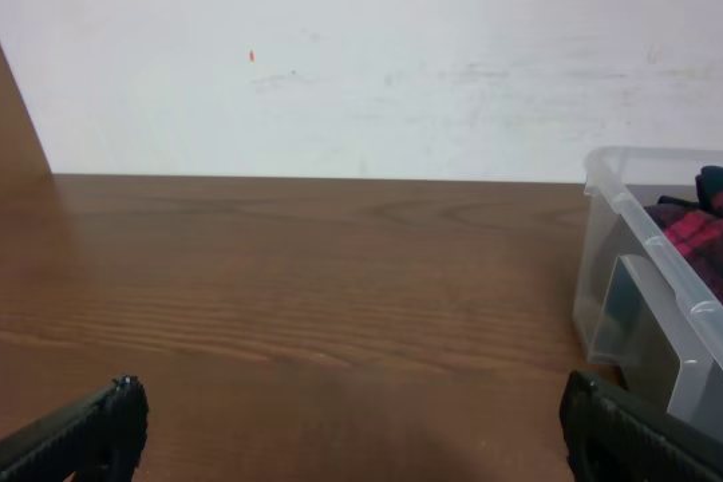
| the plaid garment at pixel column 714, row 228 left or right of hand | Right |
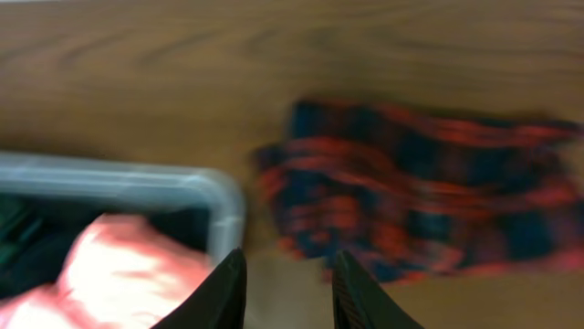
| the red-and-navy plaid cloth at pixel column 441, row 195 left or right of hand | Right |
